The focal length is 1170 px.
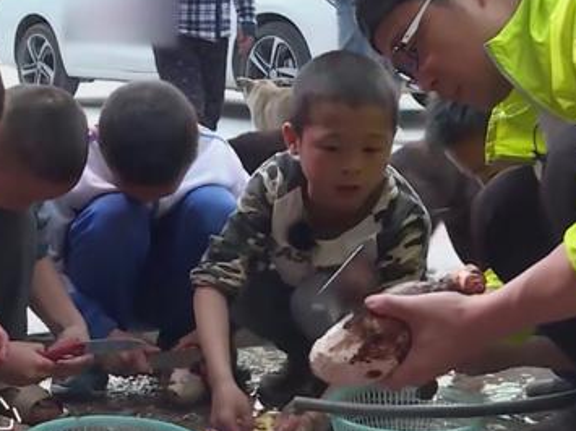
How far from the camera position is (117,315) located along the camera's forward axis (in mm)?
2496

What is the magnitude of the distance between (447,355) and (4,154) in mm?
995

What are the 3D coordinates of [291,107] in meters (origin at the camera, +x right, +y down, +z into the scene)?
(0.01, -0.22, 2.35)

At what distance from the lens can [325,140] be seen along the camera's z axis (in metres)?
2.18

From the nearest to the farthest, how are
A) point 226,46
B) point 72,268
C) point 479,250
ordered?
point 479,250 → point 72,268 → point 226,46

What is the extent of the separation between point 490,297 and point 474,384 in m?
0.99

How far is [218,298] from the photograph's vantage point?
2.20 meters

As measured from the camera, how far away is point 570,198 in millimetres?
1661

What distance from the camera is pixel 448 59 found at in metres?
1.64

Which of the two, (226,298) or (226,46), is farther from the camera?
(226,46)

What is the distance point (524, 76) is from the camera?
1605 millimetres

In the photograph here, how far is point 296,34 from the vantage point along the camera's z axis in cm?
710

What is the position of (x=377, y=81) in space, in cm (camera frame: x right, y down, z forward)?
(17, -26, 224)

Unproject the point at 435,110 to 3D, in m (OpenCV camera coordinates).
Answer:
(0.34, -0.24, 2.69)

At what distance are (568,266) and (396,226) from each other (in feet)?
2.94

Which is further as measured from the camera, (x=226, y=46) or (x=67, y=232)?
(x=226, y=46)

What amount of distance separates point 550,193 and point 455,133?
940 mm

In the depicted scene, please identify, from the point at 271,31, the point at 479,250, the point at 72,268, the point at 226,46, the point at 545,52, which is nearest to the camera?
the point at 545,52

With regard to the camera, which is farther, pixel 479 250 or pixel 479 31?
pixel 479 250

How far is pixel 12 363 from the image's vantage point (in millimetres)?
2019

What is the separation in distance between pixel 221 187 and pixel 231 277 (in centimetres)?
34

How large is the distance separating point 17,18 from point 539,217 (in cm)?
719

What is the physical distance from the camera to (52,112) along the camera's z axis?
7.11 ft
